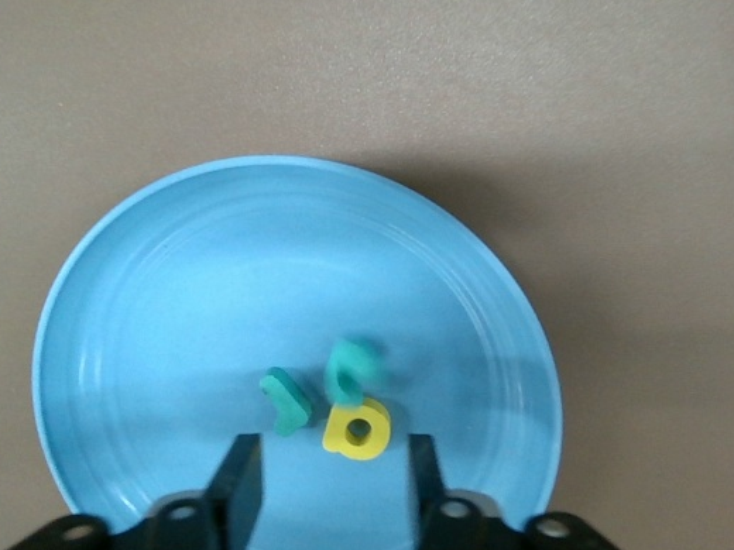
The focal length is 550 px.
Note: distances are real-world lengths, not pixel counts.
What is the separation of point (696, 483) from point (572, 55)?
0.568 ft

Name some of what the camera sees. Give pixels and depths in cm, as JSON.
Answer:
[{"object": "round sky-blue plate", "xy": [124, 278], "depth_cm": 20.8}]

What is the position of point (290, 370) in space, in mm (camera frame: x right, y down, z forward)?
(-31, 38, 219)

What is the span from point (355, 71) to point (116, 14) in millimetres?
91

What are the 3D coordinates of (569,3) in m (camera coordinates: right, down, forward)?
(0.068, -0.092, 0.180)

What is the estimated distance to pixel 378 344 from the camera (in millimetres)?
213

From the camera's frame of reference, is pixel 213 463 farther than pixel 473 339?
Yes

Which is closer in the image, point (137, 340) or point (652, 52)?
point (652, 52)

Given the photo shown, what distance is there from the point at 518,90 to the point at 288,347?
0.13m

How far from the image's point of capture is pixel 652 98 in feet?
0.61

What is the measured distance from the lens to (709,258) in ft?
0.65

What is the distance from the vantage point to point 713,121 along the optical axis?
185 mm

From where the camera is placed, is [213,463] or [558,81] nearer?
[558,81]

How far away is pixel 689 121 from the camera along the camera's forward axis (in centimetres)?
18.6

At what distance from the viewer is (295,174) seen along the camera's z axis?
186 mm

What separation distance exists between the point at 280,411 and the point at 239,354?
2.8 centimetres

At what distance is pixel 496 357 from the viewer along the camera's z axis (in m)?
0.20

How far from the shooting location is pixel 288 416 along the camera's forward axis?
0.707ft
